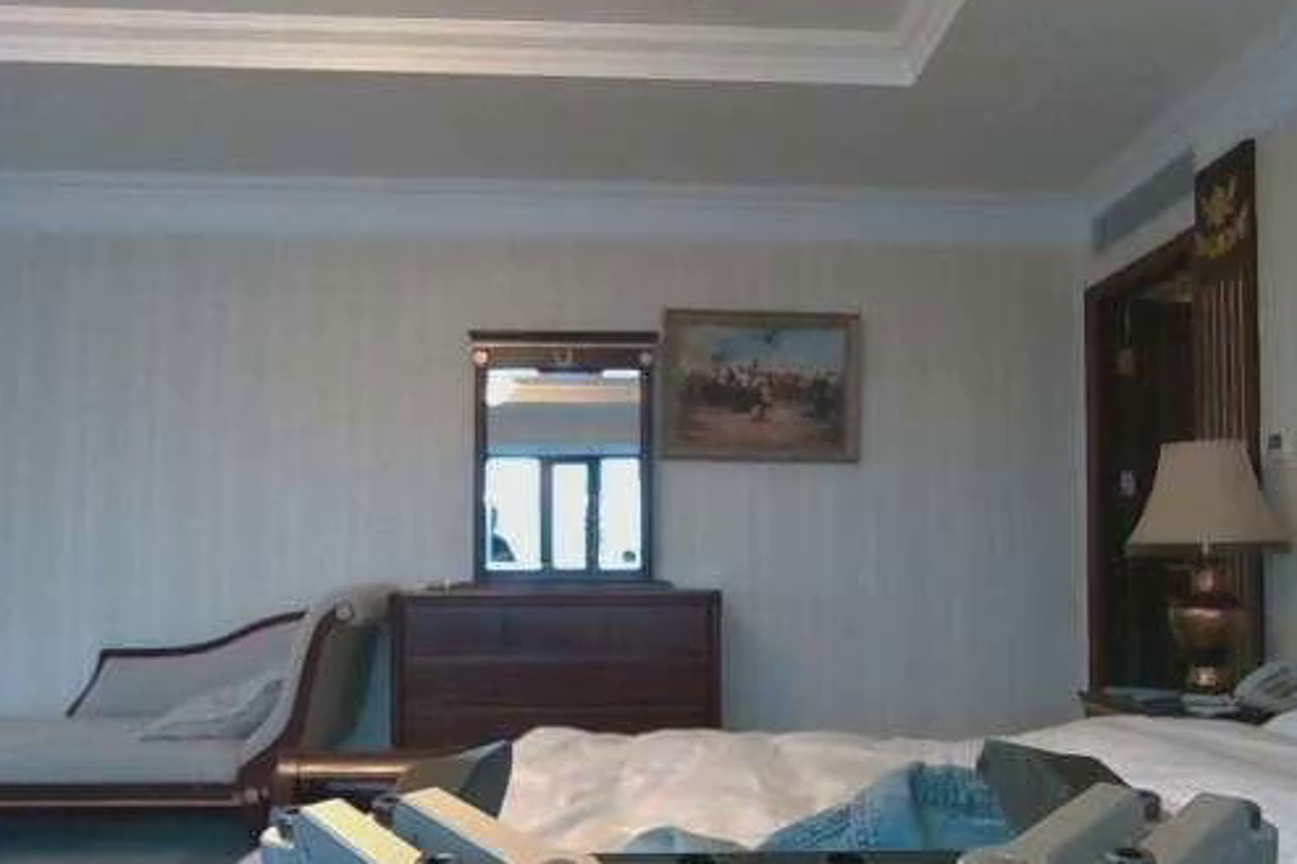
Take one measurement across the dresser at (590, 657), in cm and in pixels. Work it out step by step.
Physical size ≈ 114.0 cm
Edge pixels: (393, 672), (718, 648)
Apparent size = sqrt((718 - 393)^2 + (672 - 648)^2) = 326 px
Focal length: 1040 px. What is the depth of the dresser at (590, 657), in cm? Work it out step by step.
Depth = focal length * physical size / apparent size = 1040 * 114.0 / 326 = 363.7 cm
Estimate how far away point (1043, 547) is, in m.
4.286
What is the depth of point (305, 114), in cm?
350.4
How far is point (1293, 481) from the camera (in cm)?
295.5
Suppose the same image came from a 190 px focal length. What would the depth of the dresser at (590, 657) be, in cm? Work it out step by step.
Depth = focal length * physical size / apparent size = 190 * 114.0 / 326 = 66.4 cm
